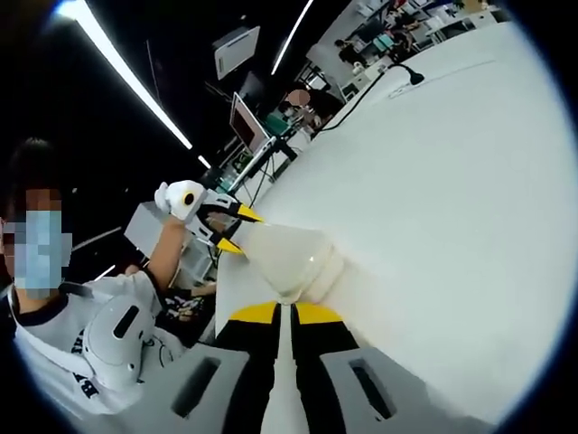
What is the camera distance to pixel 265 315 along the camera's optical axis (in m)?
0.089

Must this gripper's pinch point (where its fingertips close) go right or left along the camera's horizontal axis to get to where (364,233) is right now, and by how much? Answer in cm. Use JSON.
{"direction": "right", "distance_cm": 5.3}

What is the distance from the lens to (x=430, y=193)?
0.111 metres

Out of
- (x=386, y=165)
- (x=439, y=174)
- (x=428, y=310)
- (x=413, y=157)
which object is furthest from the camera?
(x=386, y=165)

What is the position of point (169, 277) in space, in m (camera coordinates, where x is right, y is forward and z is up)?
(-0.295, 0.400, -0.153)

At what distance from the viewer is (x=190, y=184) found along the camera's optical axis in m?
0.314

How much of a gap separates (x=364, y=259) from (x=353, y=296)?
29 millimetres

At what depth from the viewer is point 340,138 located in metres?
0.421

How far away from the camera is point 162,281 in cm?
38.3

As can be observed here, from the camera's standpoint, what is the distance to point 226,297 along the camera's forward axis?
0.284m

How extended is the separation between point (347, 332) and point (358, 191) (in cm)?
15.9

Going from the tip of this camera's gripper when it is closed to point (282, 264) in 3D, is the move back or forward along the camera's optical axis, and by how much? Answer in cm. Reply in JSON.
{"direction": "forward", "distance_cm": 2.1}

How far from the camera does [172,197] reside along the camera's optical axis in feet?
0.998

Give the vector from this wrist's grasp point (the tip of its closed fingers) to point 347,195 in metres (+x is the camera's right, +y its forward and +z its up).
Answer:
(0.059, 0.084, 0.079)

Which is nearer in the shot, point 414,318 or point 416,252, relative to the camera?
point 414,318

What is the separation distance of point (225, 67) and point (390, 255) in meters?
3.675

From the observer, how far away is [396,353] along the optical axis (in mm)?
62

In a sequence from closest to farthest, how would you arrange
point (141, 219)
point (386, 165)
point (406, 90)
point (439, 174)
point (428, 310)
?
point (428, 310) → point (439, 174) → point (386, 165) → point (406, 90) → point (141, 219)

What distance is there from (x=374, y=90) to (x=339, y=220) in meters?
0.640

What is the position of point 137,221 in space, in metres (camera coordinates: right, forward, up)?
(-3.570, 3.583, -0.132)

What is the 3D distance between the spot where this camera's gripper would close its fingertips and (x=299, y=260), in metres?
0.025

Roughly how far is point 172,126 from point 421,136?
3671mm

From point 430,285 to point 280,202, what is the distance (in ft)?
1.250

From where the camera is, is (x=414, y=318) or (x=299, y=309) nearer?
(x=414, y=318)

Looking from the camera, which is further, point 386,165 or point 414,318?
point 386,165

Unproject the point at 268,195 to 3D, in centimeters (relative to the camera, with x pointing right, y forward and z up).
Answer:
(-5.6, 61.2, 6.7)

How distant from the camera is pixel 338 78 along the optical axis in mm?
4000
